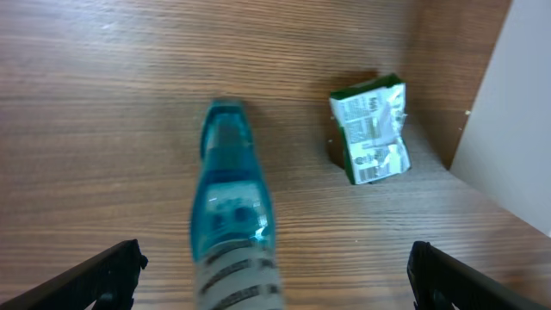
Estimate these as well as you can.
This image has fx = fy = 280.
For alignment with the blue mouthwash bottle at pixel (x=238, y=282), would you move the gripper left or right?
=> left
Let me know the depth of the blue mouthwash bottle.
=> about 89 mm
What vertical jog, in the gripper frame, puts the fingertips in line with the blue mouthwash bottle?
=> 3 mm down
